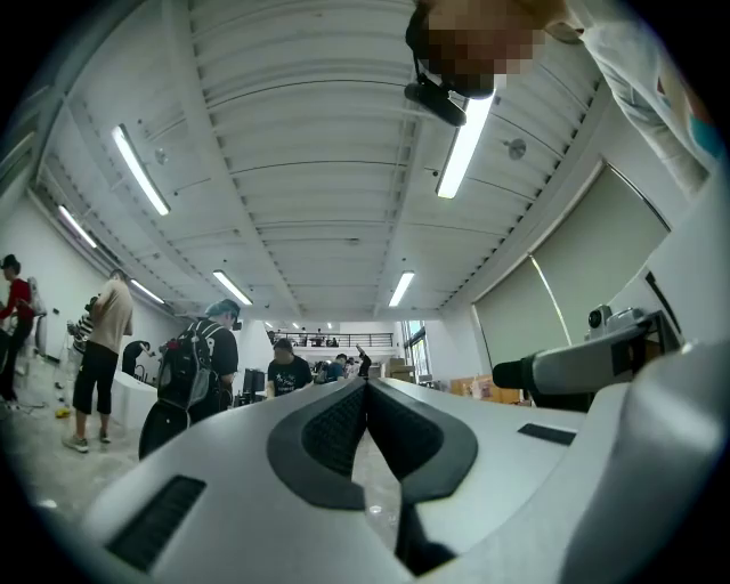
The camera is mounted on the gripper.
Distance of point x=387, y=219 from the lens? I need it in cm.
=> 207 centimetres
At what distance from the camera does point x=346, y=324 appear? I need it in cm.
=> 449 centimetres
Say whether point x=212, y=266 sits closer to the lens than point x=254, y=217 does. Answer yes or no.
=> No
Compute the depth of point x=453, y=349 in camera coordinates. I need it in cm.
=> 396 centimetres
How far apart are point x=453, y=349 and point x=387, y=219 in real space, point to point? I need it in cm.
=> 358 centimetres
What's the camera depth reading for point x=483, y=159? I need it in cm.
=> 131 centimetres
